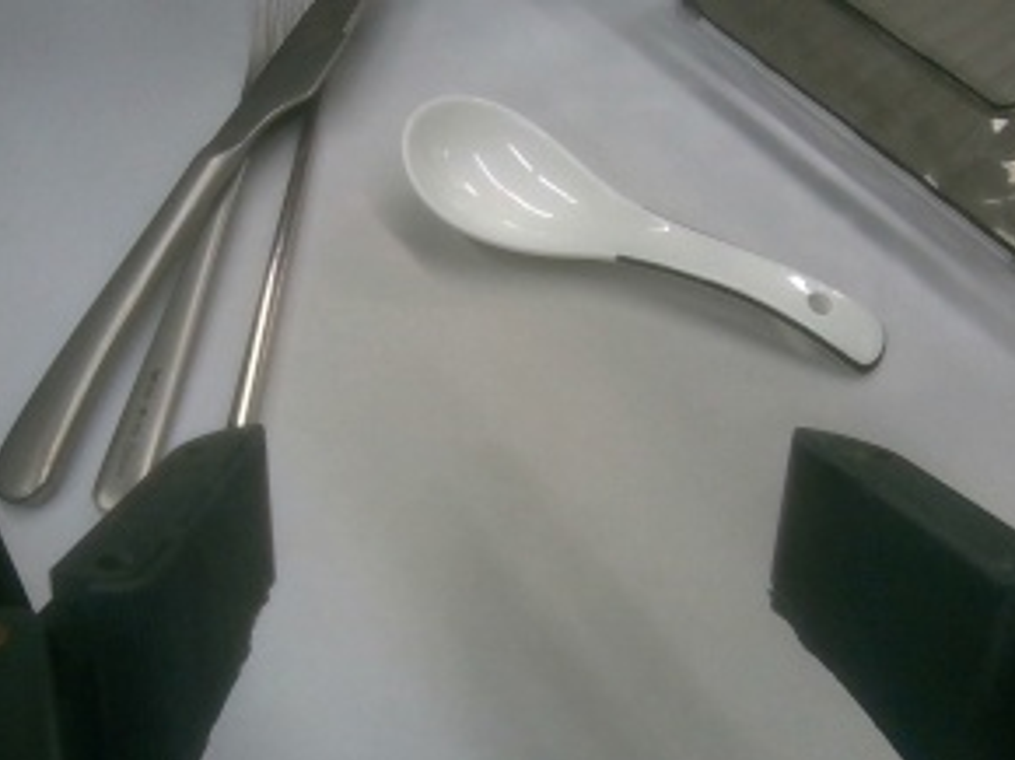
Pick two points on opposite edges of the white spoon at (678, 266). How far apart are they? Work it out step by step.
True span ~ 13.3 cm
Edges: (408, 131), (874, 364)
Apparent span = sqrt((874 - 408)**2 + (364 - 131)**2) = 521 px
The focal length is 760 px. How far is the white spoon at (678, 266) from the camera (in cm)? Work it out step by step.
Depth = focal length * true span / apparent span = 760 * 13.3 / 521 = 19.4 cm
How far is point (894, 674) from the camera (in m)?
0.078
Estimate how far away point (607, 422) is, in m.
0.187
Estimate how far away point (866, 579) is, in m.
0.082
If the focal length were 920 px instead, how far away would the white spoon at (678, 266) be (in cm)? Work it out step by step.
Depth = focal length * true span / apparent span = 920 * 13.3 / 521 = 23.5 cm
